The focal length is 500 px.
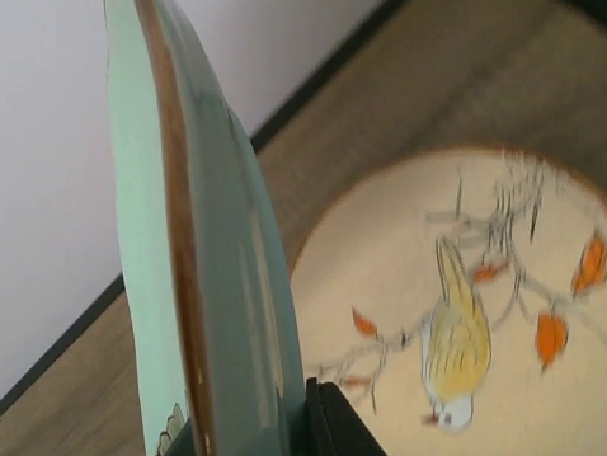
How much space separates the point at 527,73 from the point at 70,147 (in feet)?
1.06

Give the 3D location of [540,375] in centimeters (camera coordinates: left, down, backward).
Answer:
(-11.2, 7.0, -24.2)

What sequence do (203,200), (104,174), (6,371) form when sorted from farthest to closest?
(6,371) → (104,174) → (203,200)

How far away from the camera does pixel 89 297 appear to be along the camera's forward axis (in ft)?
1.68

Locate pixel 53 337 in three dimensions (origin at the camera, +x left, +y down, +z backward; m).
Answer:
(0.281, 0.123, -0.533)

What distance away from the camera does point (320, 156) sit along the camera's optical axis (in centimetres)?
37.7

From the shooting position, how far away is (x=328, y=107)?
38.6 centimetres

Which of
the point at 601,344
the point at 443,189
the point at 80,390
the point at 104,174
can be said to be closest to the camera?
the point at 601,344

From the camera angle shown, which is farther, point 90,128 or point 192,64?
point 90,128

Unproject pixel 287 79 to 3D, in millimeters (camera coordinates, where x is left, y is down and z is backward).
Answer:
(14, -125, -418)

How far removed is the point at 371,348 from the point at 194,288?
251mm

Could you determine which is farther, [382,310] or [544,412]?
[382,310]

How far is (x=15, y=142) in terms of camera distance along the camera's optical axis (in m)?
0.35

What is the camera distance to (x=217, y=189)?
70 mm

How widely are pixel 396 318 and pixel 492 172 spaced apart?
98 mm

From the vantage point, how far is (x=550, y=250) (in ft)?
0.84

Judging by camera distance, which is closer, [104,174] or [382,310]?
[382,310]

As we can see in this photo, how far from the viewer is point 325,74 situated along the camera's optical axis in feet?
1.34

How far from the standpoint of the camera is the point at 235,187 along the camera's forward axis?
0.246 feet

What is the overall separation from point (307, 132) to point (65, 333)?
1.152 feet

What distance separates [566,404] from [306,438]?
19.6cm

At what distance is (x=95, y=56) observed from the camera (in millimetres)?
330

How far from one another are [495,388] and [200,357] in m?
0.23
